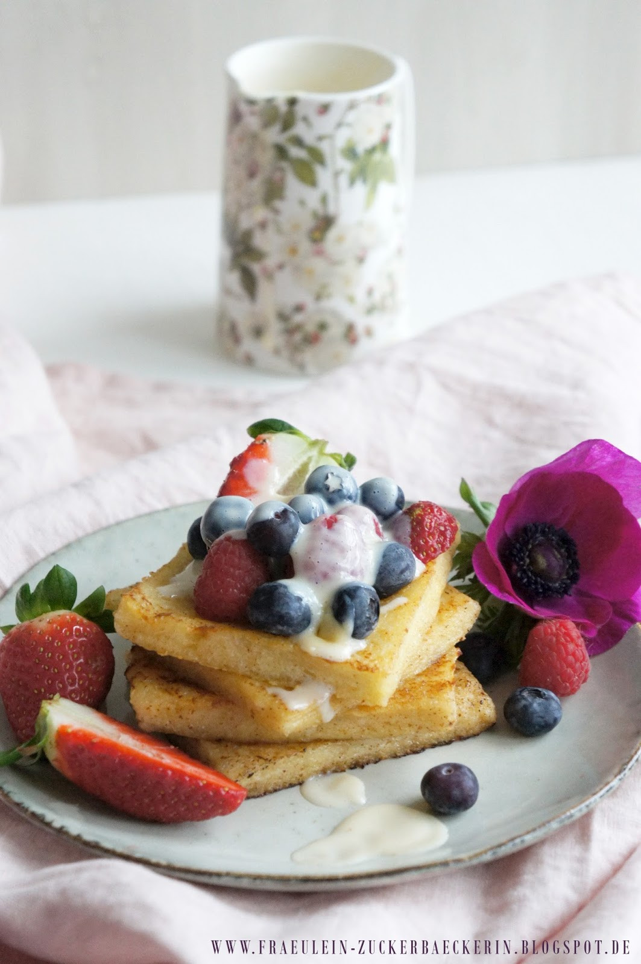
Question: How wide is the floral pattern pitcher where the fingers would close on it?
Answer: 6.2 cm.

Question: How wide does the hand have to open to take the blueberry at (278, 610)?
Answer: 1.5 cm.

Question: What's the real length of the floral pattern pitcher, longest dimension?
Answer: 11.3 cm.

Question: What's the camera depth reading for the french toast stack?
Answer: 42.5 cm.

